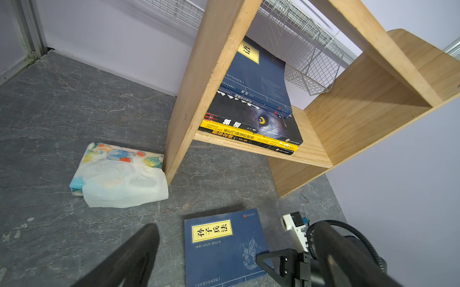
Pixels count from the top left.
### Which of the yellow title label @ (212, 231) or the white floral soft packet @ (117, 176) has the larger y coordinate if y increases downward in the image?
the yellow title label

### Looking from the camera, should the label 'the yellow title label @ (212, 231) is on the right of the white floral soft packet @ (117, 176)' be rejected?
no

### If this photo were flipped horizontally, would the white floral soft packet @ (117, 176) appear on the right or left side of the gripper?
right

